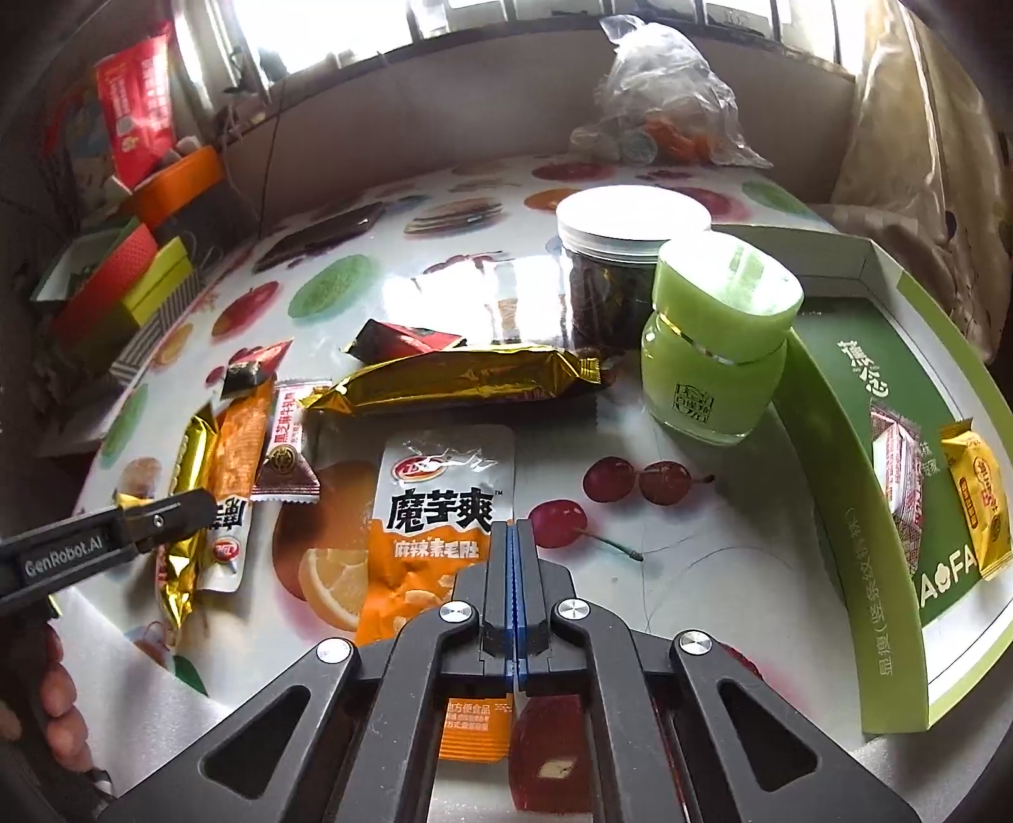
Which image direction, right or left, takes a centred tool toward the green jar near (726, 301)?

Right.

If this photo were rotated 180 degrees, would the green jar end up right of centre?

No.

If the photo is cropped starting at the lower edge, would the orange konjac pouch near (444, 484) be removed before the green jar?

Yes.

